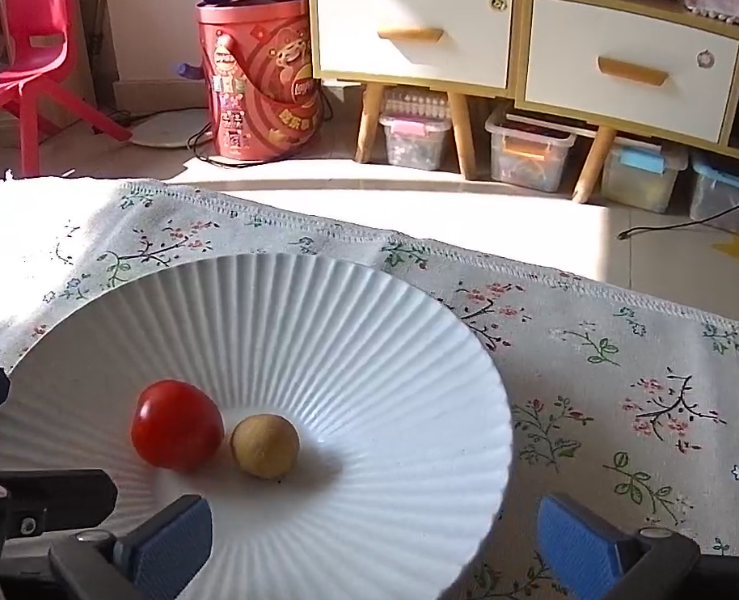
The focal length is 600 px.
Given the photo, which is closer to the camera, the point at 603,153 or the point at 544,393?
the point at 544,393

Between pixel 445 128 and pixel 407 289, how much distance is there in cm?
94.2

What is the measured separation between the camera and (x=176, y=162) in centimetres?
129.3

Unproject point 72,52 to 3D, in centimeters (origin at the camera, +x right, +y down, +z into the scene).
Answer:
(-69.1, -59.8, 120.7)

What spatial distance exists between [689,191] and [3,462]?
48.34 inches

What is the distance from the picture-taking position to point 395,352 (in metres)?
0.255

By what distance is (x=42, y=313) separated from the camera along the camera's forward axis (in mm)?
331

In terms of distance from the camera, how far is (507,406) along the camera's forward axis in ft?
0.691

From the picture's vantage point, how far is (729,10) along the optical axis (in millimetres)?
820

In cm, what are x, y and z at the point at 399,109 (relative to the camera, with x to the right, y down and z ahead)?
(5.7, -38.0, 115.7)

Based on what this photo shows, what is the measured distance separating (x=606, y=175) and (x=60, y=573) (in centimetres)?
116.9

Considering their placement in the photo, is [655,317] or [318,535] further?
[655,317]

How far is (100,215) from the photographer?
39.7 centimetres

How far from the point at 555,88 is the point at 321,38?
441 mm

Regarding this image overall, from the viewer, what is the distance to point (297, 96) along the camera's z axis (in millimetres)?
1224

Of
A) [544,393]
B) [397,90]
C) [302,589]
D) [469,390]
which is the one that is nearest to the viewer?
[302,589]

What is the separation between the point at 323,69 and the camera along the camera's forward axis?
3.639 feet

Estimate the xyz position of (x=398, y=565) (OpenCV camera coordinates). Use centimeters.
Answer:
(0.9, 8.2, 17.4)

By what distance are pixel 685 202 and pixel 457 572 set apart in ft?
3.774

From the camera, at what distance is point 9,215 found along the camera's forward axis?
1.354ft

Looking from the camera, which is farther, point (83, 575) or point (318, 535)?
point (318, 535)

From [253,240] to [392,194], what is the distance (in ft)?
2.565

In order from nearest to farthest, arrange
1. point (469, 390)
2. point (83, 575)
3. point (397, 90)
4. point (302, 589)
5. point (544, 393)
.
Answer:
point (83, 575), point (302, 589), point (469, 390), point (544, 393), point (397, 90)
